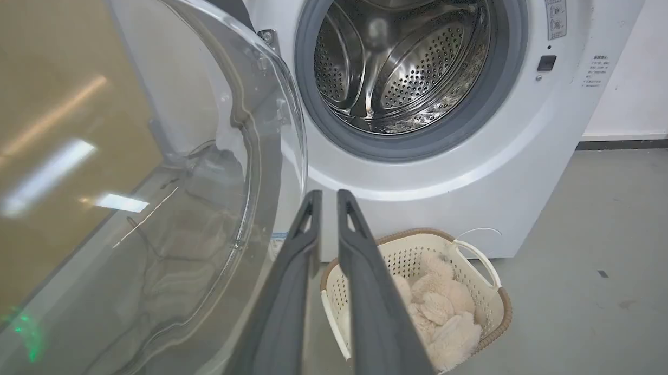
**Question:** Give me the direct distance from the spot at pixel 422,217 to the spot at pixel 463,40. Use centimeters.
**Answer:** 47.5 centimetres

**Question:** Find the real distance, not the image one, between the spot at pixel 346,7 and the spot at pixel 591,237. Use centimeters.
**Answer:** 92.6 centimetres

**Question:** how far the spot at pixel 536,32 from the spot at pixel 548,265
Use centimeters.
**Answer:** 58.3 centimetres

